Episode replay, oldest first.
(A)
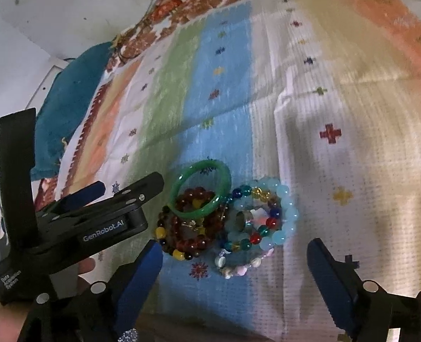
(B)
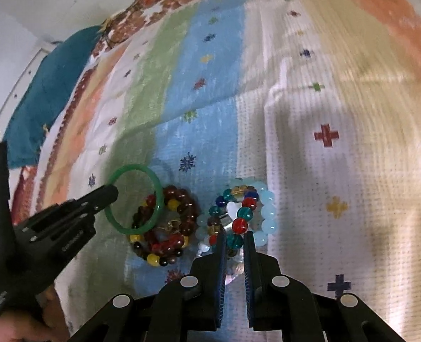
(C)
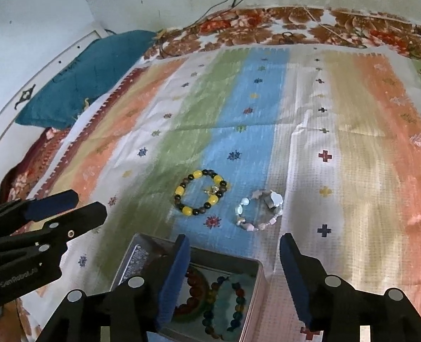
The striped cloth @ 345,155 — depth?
10.9 inches
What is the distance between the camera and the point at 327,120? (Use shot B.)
6.5 inches
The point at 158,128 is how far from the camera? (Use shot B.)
11.0 inches
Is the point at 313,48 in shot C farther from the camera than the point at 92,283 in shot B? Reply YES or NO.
YES
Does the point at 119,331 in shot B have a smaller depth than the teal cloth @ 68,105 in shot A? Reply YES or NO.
YES
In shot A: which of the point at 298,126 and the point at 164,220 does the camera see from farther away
The point at 164,220
